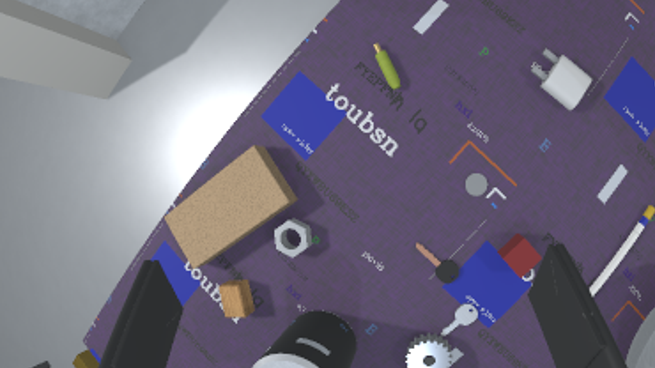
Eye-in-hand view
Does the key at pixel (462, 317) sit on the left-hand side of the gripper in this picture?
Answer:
No.
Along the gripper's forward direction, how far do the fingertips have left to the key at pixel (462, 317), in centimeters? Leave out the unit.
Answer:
14.1
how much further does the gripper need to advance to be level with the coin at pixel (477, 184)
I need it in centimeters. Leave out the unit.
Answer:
21.4
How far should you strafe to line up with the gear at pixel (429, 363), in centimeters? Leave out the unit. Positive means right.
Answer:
7.8
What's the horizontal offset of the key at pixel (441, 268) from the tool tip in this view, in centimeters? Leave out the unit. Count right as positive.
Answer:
8.9
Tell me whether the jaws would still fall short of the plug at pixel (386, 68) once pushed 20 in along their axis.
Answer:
No.
